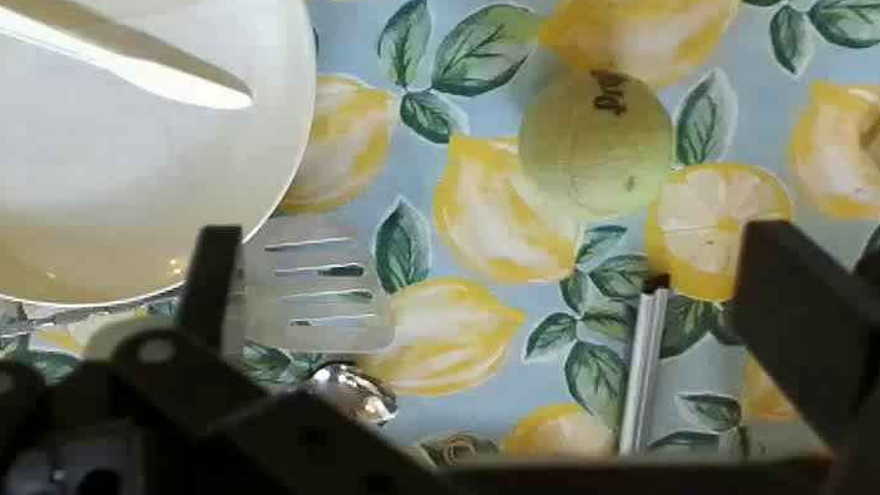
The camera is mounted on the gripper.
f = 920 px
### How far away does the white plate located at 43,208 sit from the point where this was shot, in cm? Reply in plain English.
The range from the camera to the white plate located at 43,208 is 44.5 centimeters.

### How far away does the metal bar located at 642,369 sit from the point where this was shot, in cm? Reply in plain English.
The range from the camera to the metal bar located at 642,369 is 48.0 centimeters.

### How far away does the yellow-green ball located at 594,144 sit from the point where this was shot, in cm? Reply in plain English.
The range from the camera to the yellow-green ball located at 594,144 is 41.2 centimeters.

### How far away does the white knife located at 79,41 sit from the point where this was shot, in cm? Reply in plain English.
The range from the camera to the white knife located at 79,41 is 41.3 centimeters.

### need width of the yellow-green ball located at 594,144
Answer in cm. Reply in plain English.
Width-wise, the yellow-green ball located at 594,144 comes in at 6.8 centimeters.

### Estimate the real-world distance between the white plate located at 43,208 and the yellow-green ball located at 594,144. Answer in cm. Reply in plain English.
The 3D distance between the white plate located at 43,208 and the yellow-green ball located at 594,144 comes to 26.1 centimeters.

